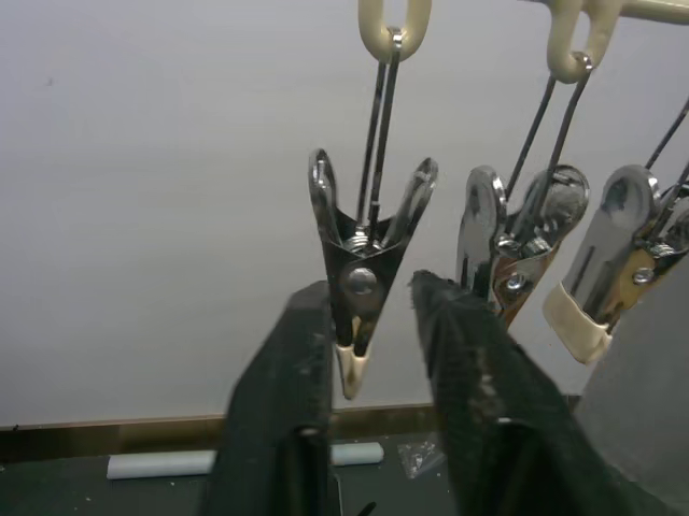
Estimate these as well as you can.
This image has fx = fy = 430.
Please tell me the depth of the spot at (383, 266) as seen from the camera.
9.8 cm

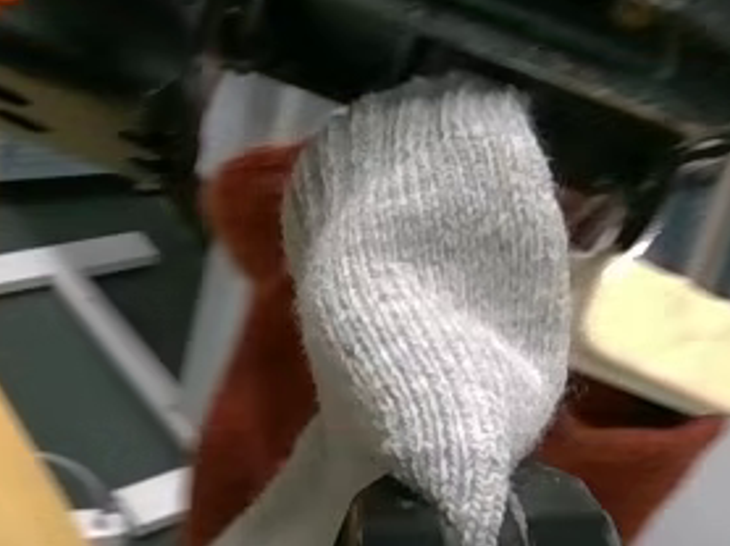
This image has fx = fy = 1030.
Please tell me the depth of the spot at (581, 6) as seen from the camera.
9.5 cm

